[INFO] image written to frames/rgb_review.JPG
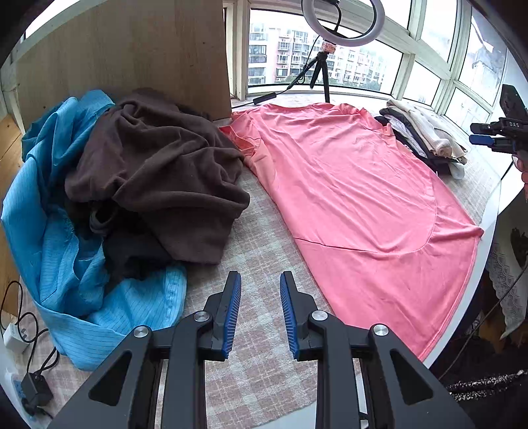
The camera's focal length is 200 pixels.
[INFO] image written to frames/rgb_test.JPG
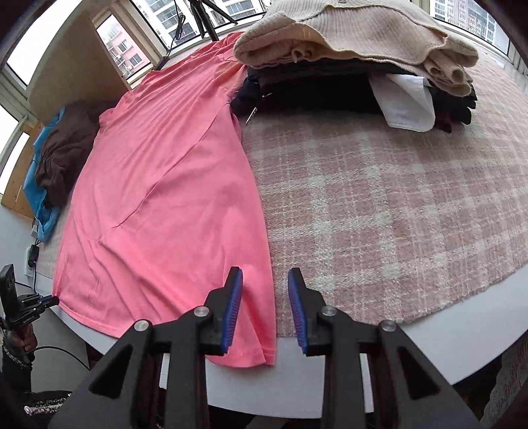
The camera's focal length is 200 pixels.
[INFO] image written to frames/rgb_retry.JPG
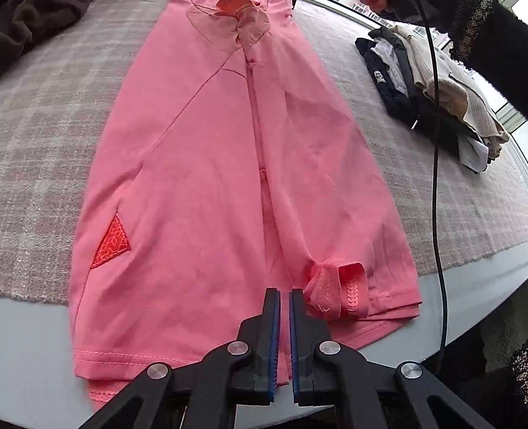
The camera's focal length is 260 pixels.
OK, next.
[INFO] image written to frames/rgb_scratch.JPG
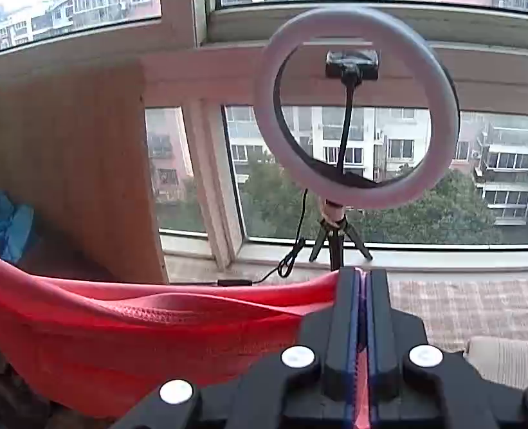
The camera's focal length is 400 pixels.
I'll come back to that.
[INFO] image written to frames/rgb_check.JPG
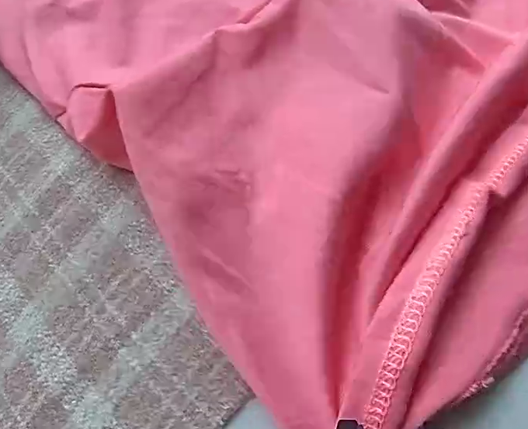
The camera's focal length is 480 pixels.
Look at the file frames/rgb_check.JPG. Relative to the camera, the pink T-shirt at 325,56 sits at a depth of 18.5 cm.
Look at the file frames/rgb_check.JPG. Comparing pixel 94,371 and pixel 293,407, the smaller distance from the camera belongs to pixel 293,407.
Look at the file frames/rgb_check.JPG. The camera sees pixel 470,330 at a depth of 13.8 cm.
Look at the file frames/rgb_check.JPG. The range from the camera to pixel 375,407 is 12.4 cm.
